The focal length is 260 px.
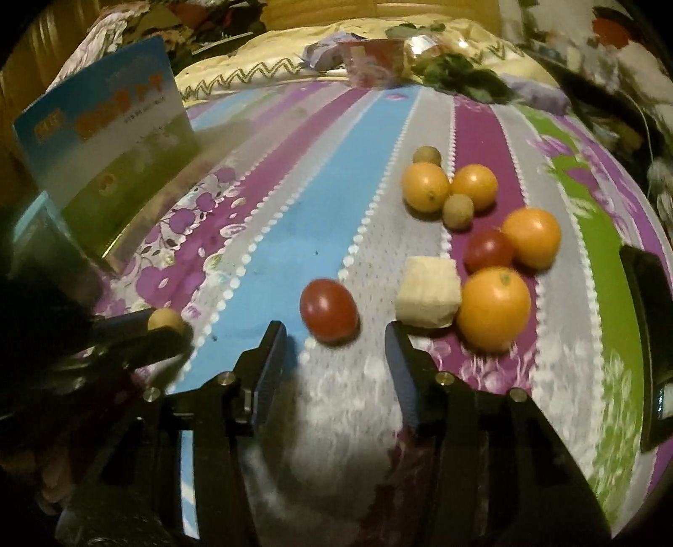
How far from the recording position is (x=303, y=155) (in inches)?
9.55

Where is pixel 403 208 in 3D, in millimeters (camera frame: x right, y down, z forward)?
(51, -42, 175)

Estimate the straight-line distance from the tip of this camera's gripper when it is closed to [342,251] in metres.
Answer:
0.055

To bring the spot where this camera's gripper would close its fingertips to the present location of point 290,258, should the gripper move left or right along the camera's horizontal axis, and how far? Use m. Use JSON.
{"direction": "left", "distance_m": 0.028}

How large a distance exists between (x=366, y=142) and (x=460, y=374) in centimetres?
22.8

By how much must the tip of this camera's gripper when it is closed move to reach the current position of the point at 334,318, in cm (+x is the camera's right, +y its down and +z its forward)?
(0.0, -1.3, -1.3)

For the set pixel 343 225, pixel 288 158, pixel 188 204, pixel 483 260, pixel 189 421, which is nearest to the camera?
pixel 189 421

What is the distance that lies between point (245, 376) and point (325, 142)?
0.247 metres

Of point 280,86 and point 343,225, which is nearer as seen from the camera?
point 343,225

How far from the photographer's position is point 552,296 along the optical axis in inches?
4.32

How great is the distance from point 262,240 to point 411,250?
0.099m

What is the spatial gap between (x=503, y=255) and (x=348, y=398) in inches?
4.25

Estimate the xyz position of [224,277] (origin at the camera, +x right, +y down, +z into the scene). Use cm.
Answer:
(-7.1, 0.7, 16.1)

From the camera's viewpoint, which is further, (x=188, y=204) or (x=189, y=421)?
(x=188, y=204)

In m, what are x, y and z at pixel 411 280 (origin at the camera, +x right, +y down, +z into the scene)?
(0.035, 0.006, 0.111)

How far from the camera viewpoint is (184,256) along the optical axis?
0.579 feet

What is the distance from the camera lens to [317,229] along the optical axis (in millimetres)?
173

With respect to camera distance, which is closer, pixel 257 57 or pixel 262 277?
pixel 262 277

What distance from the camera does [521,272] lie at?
0.411 feet

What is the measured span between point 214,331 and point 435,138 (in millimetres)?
265

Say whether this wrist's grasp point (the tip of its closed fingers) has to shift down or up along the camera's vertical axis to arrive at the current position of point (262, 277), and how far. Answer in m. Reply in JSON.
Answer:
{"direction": "up", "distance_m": 0.031}

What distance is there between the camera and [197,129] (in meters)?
0.406

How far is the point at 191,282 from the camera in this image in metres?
0.162

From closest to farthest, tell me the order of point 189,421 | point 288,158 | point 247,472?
point 189,421, point 247,472, point 288,158

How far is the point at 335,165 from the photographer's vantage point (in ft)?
0.726

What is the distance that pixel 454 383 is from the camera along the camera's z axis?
0.072 meters
